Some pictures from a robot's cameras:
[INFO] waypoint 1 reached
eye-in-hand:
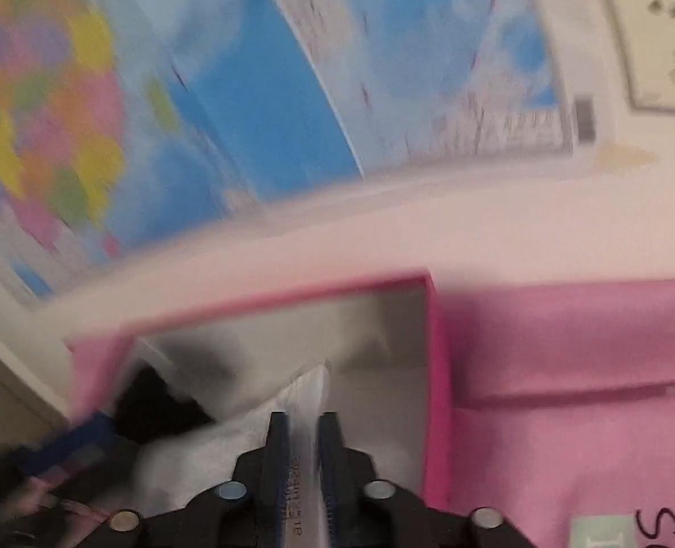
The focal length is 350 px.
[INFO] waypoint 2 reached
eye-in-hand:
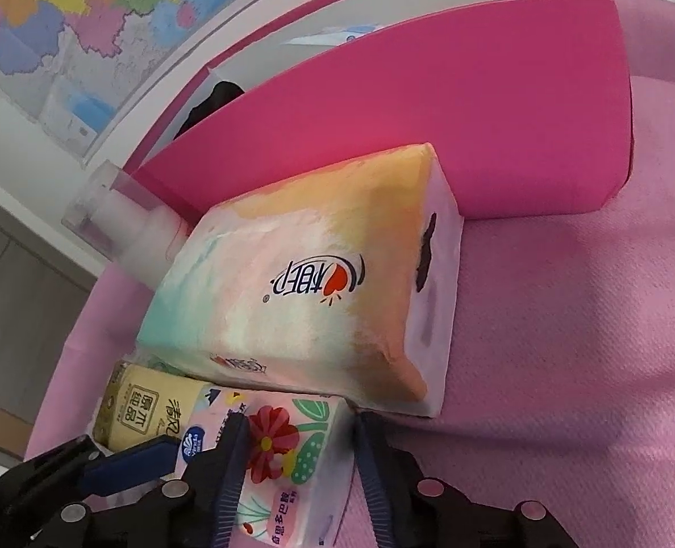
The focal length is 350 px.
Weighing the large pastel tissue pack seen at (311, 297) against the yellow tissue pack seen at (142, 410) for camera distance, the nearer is the large pastel tissue pack.
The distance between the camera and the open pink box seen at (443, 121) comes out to 4.4 inches.
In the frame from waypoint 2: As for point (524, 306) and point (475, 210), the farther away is point (475, 210).
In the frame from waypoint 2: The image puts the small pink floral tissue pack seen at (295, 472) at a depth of 3.7 inches.
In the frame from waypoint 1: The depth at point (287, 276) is 11.0 inches.
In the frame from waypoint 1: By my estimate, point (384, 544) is 2.1 inches from the camera.
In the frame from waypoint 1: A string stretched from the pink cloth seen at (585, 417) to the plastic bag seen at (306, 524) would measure 7.8 inches.
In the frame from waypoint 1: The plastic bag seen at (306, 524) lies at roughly 3.7 inches from the camera.
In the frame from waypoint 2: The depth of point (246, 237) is 5.0 inches.
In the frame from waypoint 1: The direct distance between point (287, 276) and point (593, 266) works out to 9.2 inches.
